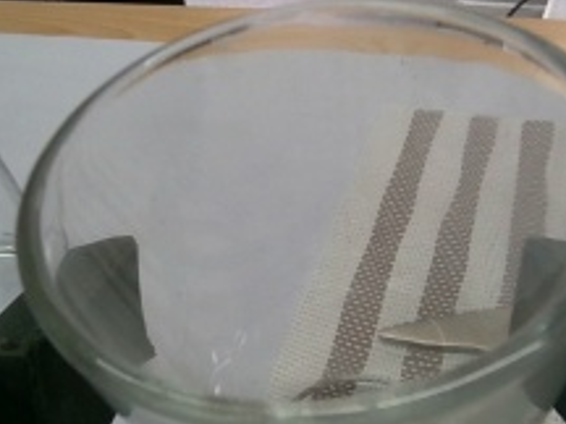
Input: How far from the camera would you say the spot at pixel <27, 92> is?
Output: 11.8 inches.
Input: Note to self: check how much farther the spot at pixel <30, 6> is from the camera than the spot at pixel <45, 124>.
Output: 5.9 inches.
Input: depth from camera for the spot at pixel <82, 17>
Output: 15.7 inches.
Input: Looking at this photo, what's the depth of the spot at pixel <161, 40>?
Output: 13.7 inches.
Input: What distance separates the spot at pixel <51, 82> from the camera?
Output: 12.0 inches.
